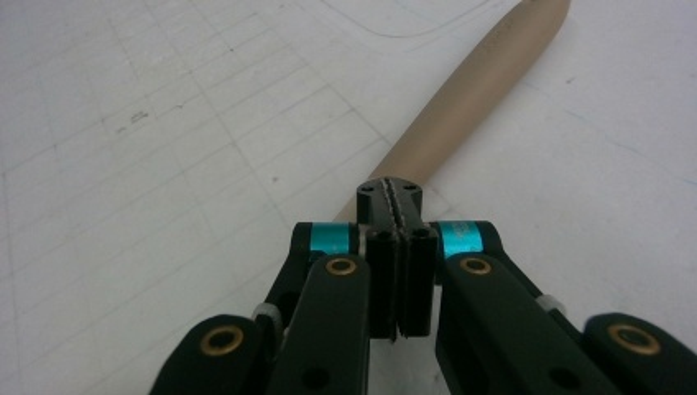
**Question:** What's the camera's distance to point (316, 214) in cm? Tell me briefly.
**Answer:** The z-distance from the camera to point (316, 214) is 12.3 cm.

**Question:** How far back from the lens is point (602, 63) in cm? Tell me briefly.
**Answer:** Point (602, 63) sits 13.8 cm from the camera.

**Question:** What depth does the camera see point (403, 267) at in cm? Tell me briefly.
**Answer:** The z-distance from the camera to point (403, 267) is 7.5 cm.

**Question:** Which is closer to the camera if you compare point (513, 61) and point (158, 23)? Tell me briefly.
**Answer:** Out of point (513, 61) and point (158, 23), closest to the camera is point (513, 61).

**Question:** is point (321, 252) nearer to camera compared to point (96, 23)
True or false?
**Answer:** true

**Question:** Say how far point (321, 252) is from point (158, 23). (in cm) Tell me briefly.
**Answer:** The distance of point (321, 252) from point (158, 23) is about 20.0 cm.

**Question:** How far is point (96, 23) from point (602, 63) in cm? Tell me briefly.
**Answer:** The actual distance between point (96, 23) and point (602, 63) is close to 27.4 cm.

